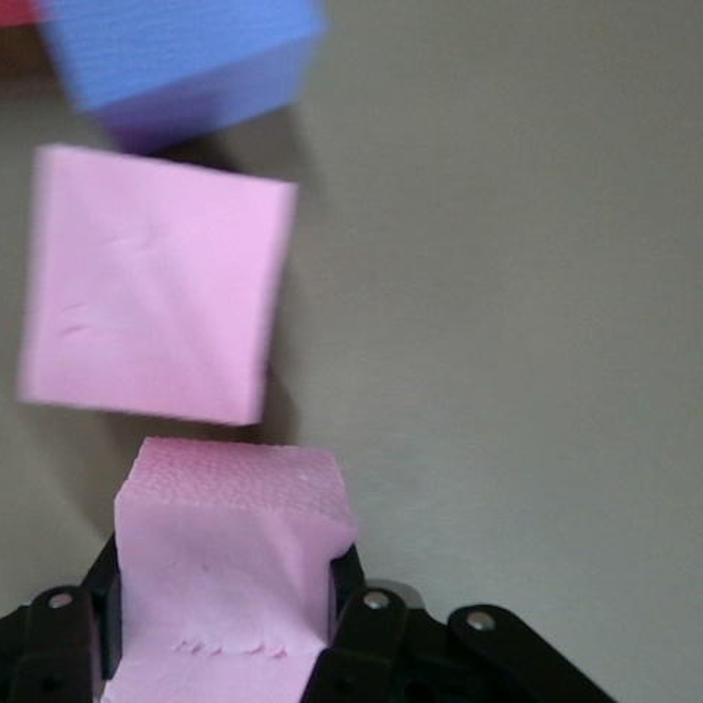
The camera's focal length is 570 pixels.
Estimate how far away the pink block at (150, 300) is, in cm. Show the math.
Physical span ≈ 6.2 cm
Edges: (138, 412), (167, 163)
Span in pixels = √((167 − 138)² + (412 − 163)²) = 251 px
Depth = focal length × physical span ÷ span in pixels = 570 × 6.2 ÷ 251 = 14.1 cm
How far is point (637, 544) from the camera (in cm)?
22.6
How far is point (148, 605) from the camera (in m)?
0.131
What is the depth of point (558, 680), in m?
0.091
